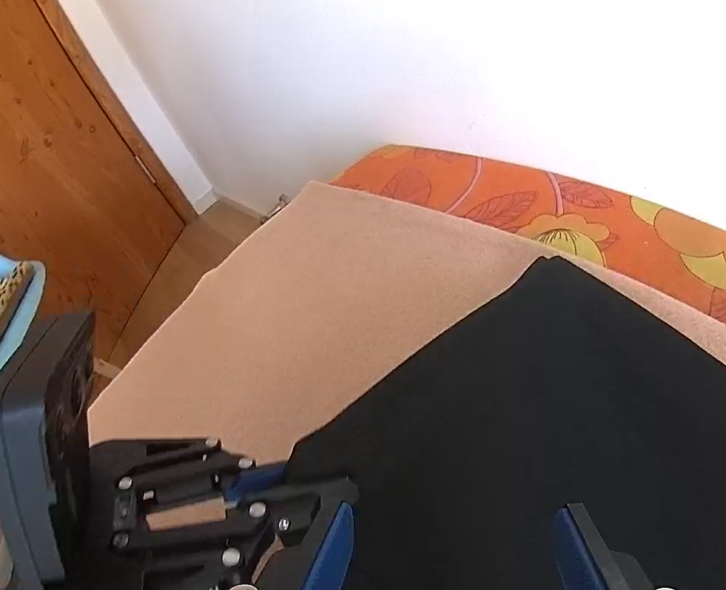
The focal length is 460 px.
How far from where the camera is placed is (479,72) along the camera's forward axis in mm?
330

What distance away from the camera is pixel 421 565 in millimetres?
168

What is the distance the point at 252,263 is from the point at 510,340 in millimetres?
270

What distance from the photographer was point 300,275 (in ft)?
1.219

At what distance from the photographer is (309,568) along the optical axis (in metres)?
0.078

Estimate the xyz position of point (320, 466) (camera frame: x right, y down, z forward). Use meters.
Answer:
(-0.023, 0.085, 0.219)

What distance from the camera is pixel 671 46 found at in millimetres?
186

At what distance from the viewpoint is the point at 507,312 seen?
0.246 meters

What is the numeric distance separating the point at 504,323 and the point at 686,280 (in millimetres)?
118

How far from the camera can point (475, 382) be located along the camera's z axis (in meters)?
0.221

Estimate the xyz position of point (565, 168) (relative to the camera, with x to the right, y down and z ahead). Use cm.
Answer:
(15.5, -10.8, 33.0)

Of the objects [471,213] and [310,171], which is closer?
[471,213]

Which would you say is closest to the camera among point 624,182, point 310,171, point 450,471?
point 450,471

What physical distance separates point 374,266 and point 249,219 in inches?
44.08

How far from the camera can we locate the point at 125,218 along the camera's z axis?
4.491 ft

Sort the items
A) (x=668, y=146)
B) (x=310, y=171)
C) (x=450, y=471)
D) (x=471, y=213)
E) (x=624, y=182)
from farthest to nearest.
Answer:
(x=310, y=171), (x=471, y=213), (x=624, y=182), (x=668, y=146), (x=450, y=471)

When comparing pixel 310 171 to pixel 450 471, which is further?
pixel 310 171

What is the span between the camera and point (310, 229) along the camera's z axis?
16.54 inches

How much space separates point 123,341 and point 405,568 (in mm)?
1365

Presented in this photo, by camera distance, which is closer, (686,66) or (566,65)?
(686,66)

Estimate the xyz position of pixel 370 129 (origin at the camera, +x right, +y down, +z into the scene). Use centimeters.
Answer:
(0.2, -20.3, 53.0)

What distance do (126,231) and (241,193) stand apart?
438 millimetres

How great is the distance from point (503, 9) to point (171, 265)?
140.1 cm
